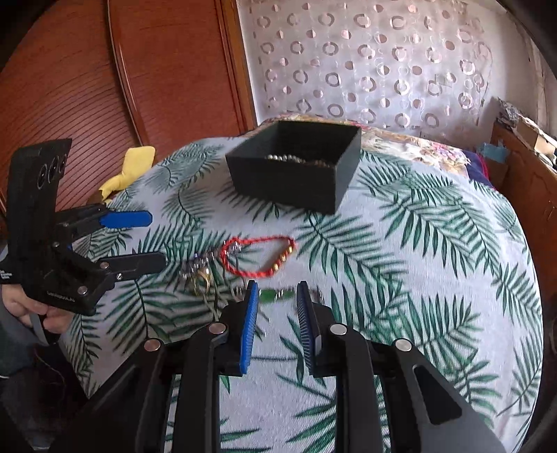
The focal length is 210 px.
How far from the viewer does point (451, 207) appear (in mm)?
194

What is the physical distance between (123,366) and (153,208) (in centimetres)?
27.7

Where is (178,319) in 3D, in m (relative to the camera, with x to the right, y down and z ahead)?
(-0.081, 0.069, 0.152)

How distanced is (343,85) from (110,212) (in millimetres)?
2054

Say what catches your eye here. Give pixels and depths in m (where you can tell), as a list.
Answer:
- red cord bracelet (257,256)
- yellow cloth (128,170): 0.527 m
- green-stone silver hair comb (276,295): 0.159 m

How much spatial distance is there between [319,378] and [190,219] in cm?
21.6

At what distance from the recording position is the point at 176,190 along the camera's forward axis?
30.3 cm

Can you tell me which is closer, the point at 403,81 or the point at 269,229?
the point at 269,229

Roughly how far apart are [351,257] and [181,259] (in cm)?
16.0

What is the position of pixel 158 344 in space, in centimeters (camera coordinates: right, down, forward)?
(-4.3, 3.9, 6.1)

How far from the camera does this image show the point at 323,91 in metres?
1.663

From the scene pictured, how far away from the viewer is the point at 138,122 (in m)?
0.684

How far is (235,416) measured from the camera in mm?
97

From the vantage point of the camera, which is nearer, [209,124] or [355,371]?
[355,371]

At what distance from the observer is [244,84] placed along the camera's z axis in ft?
5.869

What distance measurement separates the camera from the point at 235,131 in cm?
127.5

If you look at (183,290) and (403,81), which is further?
(403,81)

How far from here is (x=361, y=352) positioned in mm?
64
